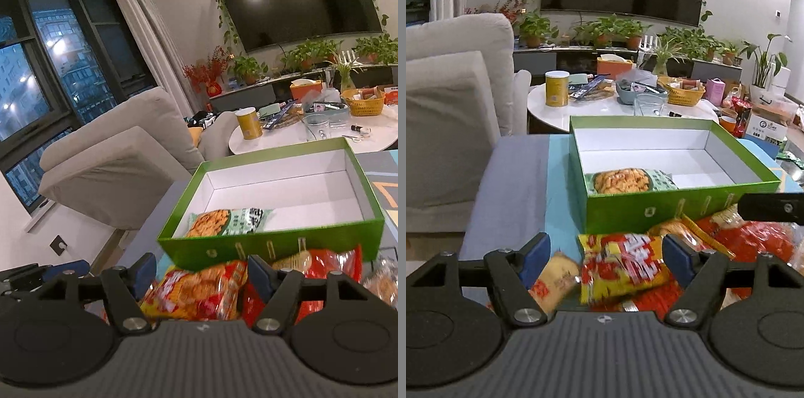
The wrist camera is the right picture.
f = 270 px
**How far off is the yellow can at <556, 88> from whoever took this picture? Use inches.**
~34.2 inches

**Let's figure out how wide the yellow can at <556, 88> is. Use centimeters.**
~8.0 centimeters

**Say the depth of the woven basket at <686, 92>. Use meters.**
~0.982 meters

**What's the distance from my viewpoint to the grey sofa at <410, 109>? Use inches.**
~14.4 inches

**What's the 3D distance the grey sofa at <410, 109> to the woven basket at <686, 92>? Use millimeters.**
~932 millimeters

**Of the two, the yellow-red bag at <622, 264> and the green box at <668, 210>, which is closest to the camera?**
the yellow-red bag

